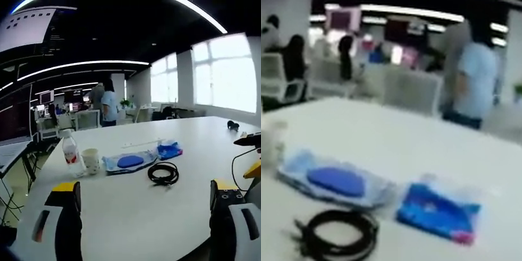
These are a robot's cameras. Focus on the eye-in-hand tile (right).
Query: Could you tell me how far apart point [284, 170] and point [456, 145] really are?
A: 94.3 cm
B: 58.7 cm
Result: B
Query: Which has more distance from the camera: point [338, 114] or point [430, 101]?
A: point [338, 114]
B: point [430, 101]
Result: B
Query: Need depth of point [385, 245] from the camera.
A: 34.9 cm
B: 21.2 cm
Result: A
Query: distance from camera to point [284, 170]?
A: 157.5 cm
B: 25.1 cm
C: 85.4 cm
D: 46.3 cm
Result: D
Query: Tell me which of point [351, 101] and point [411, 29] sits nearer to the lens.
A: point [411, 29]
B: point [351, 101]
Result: B
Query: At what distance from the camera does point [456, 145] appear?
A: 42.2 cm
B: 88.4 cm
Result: B
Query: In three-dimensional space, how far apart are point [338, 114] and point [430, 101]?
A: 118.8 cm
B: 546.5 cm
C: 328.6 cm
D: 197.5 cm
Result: A
